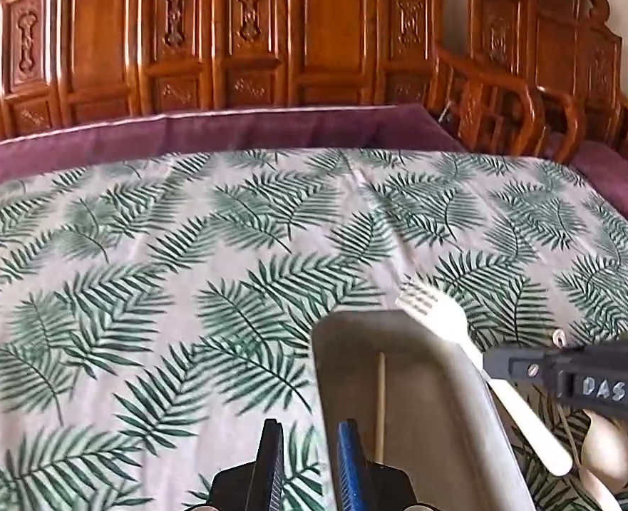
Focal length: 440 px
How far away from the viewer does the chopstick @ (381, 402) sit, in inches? 12.9 in.
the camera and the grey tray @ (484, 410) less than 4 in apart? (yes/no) No.
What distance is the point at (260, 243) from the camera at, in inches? 19.5 in.
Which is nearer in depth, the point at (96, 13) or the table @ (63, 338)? The table @ (63, 338).
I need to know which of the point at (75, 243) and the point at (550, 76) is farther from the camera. The point at (550, 76).
